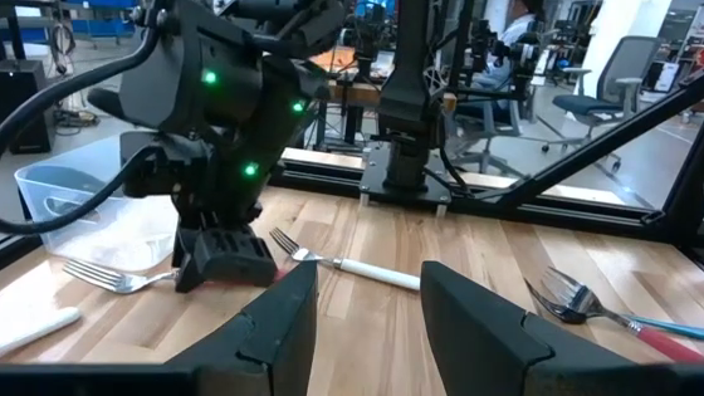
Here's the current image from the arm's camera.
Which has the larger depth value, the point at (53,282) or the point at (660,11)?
the point at (660,11)
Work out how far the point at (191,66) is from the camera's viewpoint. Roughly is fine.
22 centimeters
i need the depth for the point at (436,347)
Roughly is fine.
9 centimeters
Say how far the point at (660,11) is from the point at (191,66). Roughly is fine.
542 centimeters
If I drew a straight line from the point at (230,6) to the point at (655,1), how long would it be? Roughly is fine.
533 centimeters
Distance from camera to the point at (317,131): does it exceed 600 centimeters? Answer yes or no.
no
